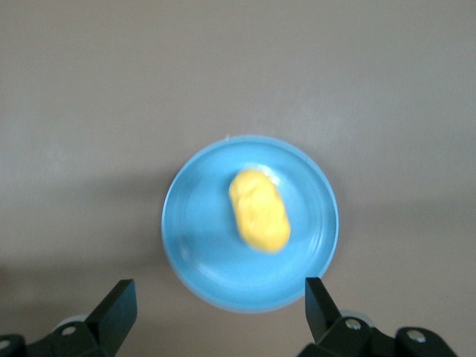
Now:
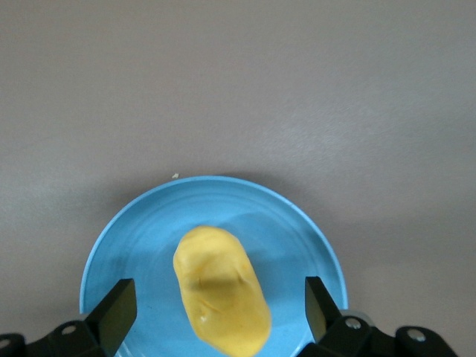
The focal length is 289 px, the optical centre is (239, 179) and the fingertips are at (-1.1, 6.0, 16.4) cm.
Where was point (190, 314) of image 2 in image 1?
[242, 221]
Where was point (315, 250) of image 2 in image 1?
[320, 193]
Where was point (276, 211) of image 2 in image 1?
[297, 166]
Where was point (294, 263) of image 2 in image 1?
[306, 201]
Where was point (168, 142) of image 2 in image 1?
[223, 111]
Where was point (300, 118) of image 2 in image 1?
[315, 102]
